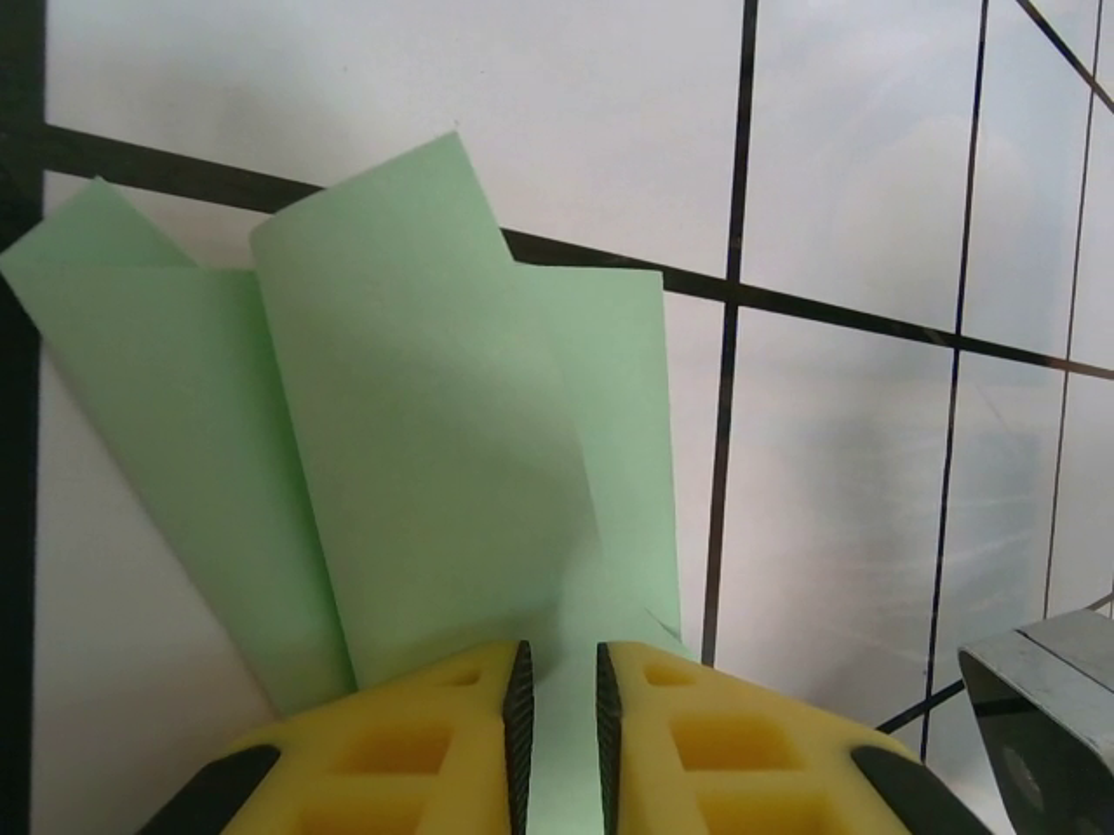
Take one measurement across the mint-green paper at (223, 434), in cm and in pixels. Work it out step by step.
Actual size: about 5.1 cm
Edges: (80, 193), (339, 627)
Size in pixels = sqrt((339 - 80)^2 + (627 - 193)^2) = 505 px
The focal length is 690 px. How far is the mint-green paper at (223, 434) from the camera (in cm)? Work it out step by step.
Depth = focal length * actual size / size in pixels = 690 * 5.1 / 505 = 7.0 cm
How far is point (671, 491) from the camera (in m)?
0.113
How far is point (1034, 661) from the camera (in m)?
0.112
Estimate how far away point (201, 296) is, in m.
0.068
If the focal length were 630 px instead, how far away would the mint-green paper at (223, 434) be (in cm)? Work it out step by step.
Depth = focal length * actual size / size in pixels = 630 * 5.1 / 505 = 6.4 cm
